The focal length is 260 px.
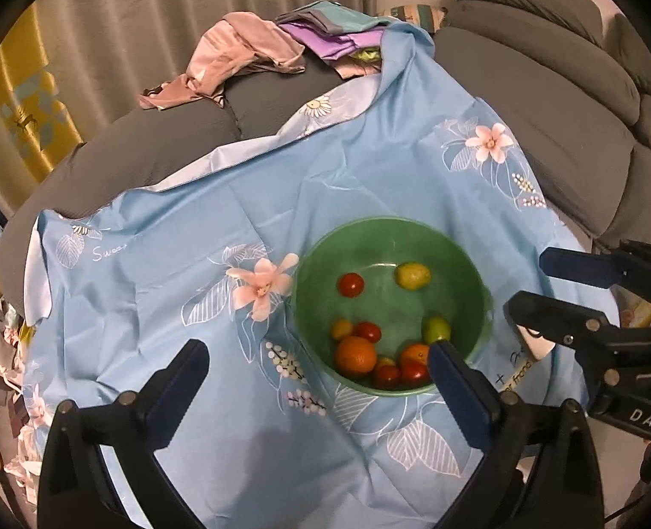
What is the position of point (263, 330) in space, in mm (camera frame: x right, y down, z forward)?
(-70, 74, 284)

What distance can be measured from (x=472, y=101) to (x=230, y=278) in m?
0.659

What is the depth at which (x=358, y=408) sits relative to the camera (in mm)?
258

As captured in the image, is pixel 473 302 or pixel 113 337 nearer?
pixel 473 302

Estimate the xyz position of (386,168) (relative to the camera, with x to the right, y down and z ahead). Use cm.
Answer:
(12.4, -19.6, 49.9)

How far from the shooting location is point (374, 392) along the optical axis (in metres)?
0.201

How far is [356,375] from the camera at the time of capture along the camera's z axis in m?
0.257

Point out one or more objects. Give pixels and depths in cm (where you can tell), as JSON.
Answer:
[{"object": "green bowl", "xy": [388, 222], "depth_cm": 31.0}, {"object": "light blue floral cloth", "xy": [171, 244], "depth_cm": 41.7}, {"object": "yellow-green fruit", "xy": [412, 275], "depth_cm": 31.9}, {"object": "grey sofa", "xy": [555, 116]}]

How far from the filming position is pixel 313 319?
11.69 inches

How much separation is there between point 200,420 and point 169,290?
203 millimetres

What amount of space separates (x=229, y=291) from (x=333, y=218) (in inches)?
7.81

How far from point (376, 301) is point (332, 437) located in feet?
0.581

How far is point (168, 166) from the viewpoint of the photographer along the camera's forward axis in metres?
0.435

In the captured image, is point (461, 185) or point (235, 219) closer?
point (235, 219)

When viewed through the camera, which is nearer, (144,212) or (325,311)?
(325,311)

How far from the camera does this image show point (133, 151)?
15.27 inches

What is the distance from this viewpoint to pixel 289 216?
0.422 m

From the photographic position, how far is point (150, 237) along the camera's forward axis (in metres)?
0.436
